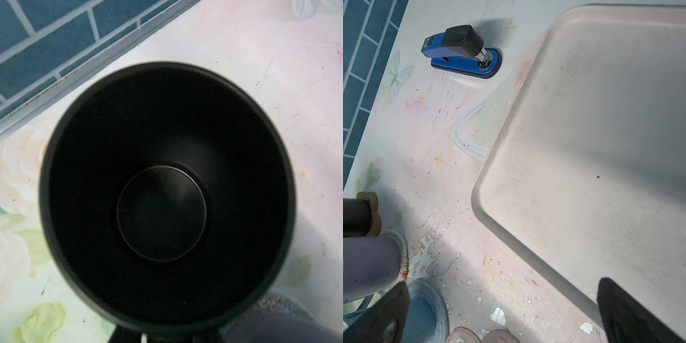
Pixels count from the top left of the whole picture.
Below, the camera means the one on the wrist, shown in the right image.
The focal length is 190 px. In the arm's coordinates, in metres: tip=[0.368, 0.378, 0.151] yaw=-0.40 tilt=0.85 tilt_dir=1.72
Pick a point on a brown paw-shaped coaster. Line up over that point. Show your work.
Brown paw-shaped coaster: pixel (376, 218)
Going straight down, the gripper lands at: (562, 255)
Error right in the picture: about -0.364 m
Error up in the picture: about 0.046 m
Picture right, in the arm's axes = (cos(yaw), sin(yaw)) = (cos(-0.40), sin(-0.40)) = (0.921, -0.389)
Picture up, in the arm's axes = (-sin(yaw), cos(yaw)) = (0.389, 0.921)
Move = error right * picture right + error up * picture up = -0.364 * (0.921, -0.389) + 0.046 * (0.389, 0.921) = (-0.317, 0.184) m
New position = tip + move = (0.368, 0.378) + (-0.317, 0.184) = (0.051, 0.562) m
Distance to move = sqrt((-0.317)^2 + 0.184^2) = 0.367 m
Lined up before the move (within 0.02 m)? 0.367 >= 0.02, so no
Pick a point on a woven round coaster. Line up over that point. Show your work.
Woven round coaster: pixel (401, 249)
Going straight down, the gripper lands at: (562, 255)
Error right in the picture: about -0.276 m
Error up in the picture: about -0.007 m (measured in the arm's xy plane; from this camera angle, the point appears above the landing spot)
Picture right, in the arm's axes = (cos(yaw), sin(yaw)) = (cos(-0.40), sin(-0.40)) = (0.921, -0.389)
Picture up, in the arm's axes = (-sin(yaw), cos(yaw)) = (0.389, 0.921)
Move = error right * picture right + error up * picture up = -0.276 * (0.921, -0.389) + (-0.007) * (0.389, 0.921) = (-0.257, 0.101) m
New position = tip + move = (0.368, 0.378) + (-0.257, 0.101) = (0.111, 0.479) m
Distance to move = sqrt((-0.257)^2 + 0.101^2) = 0.276 m
Lined up before the move (within 0.02 m)? 0.276 >= 0.02, so no
